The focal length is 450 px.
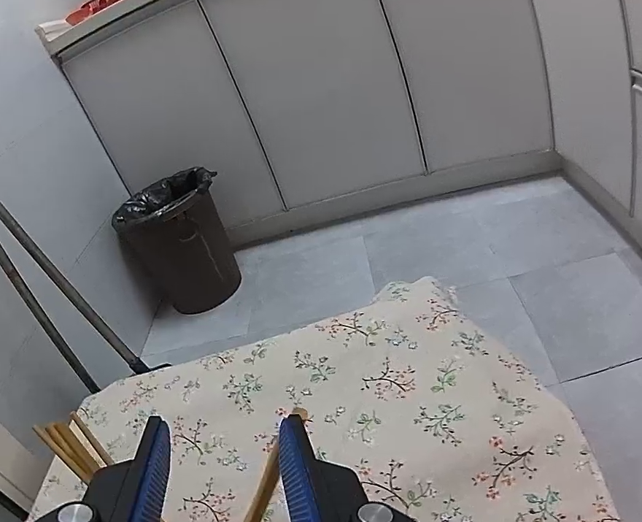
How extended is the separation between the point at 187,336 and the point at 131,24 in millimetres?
798

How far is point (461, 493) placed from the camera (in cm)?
32.6

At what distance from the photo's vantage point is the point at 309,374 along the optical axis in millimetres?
469

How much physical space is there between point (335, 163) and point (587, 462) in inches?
38.49

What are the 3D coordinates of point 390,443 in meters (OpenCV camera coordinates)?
(0.068, 0.160, 0.379)

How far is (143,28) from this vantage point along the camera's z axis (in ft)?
3.073

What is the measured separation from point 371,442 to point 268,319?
2.172 ft

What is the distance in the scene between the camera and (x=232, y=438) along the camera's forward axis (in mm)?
426

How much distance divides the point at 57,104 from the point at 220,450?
936 millimetres

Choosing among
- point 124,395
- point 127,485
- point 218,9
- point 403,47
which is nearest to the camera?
point 127,485

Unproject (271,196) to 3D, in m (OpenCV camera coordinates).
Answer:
(-0.131, -0.178, 1.220)

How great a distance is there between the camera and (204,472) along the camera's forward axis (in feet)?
1.301

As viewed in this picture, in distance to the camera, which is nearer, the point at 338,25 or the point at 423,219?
the point at 338,25

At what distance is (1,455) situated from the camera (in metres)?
0.413

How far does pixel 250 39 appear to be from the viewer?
0.979 meters

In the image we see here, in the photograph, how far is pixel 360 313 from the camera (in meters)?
0.526

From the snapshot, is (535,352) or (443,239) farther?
(443,239)

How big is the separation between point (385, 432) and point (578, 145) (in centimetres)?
98.3

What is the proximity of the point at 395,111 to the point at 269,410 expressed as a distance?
0.883 m

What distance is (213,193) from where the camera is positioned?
1.204 metres

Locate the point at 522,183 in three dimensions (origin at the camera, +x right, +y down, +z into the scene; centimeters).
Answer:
(60.0, -23.7, 122.1)

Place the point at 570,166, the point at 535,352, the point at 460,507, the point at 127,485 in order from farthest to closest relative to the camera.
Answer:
the point at 570,166 → the point at 535,352 → the point at 460,507 → the point at 127,485

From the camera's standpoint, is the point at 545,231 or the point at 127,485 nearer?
the point at 127,485
